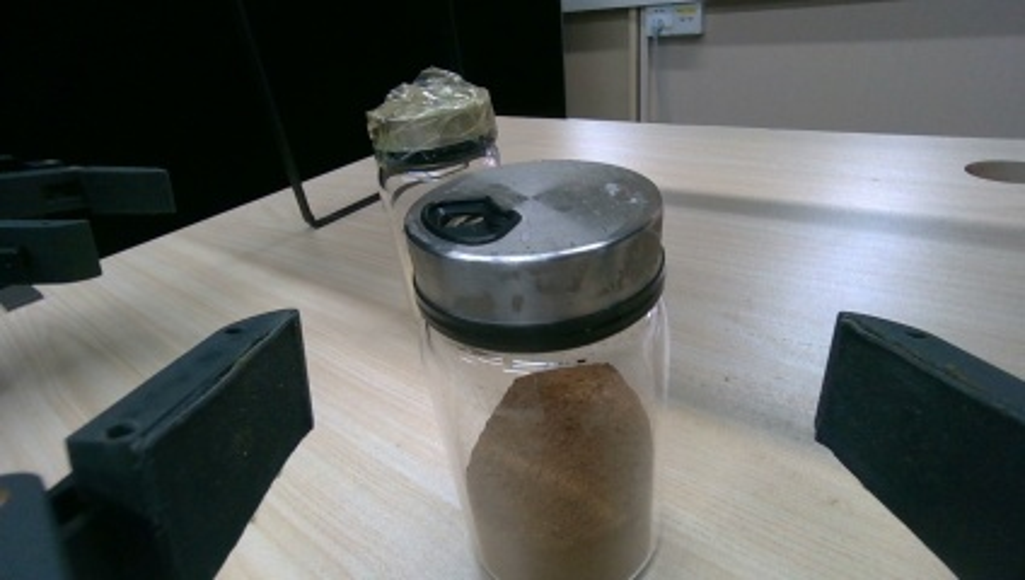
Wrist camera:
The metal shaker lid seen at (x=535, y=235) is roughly 1.9 in across.
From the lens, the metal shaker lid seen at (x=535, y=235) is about 3.8 in away.
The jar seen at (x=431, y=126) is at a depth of 8.5 in.
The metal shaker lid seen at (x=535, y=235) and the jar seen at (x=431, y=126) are 5.4 in apart.
